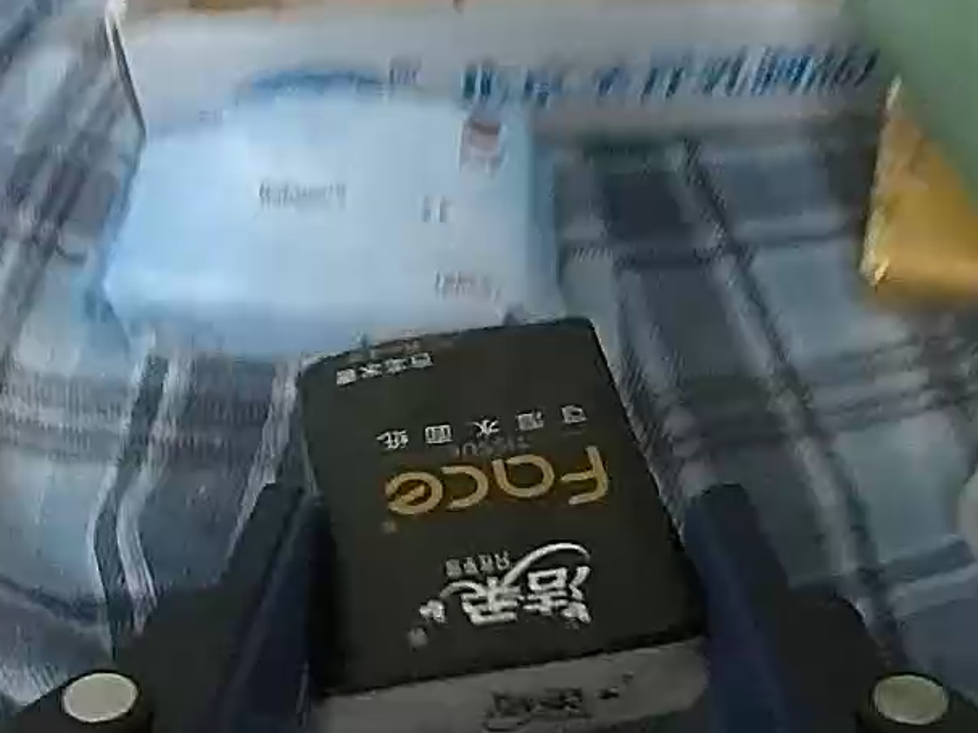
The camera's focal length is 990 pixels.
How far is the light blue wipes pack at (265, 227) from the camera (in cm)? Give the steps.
True span ≈ 7.7 cm
Endpoints: (111, 242), (548, 201)
Span in the image = √((548 − 111)² + (242 − 201)²) = 439 px
Depth = focal length × true span ÷ span in the image = 990 × 7.7 ÷ 439 = 17.4 cm
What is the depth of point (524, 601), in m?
0.108
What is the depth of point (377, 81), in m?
0.188
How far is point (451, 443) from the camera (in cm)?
12.7
